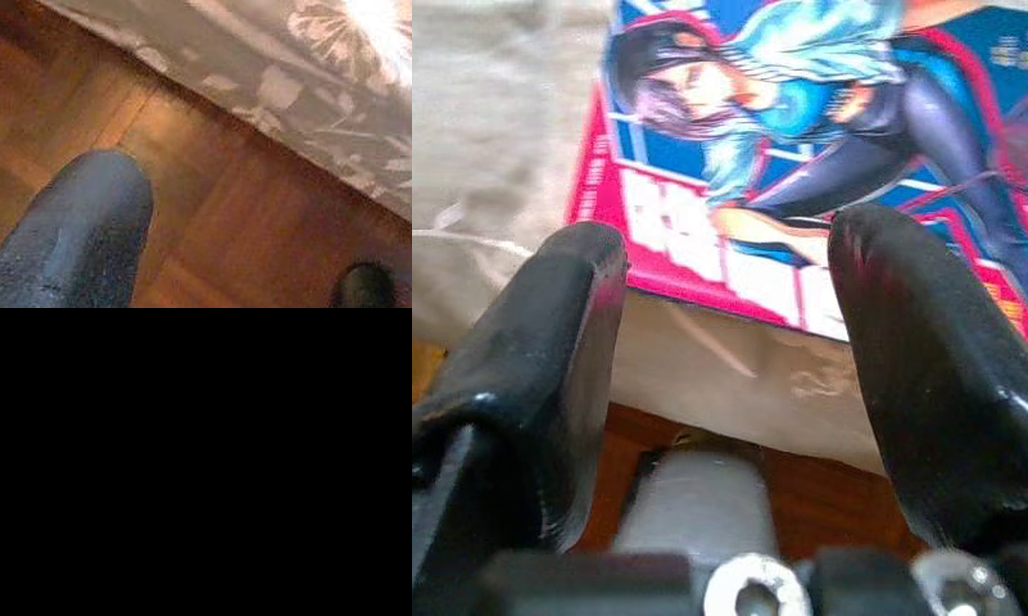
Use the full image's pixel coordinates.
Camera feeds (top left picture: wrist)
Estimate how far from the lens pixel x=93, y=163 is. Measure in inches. About 3.8in.
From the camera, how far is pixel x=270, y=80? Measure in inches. It's roughly 13.3in from the lens.
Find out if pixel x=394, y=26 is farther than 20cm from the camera yep
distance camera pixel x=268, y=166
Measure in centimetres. Roughly 67.7cm from the viewpoint.
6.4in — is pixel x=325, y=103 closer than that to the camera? nope
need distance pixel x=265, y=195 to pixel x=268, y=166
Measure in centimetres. Close to 3.2cm.
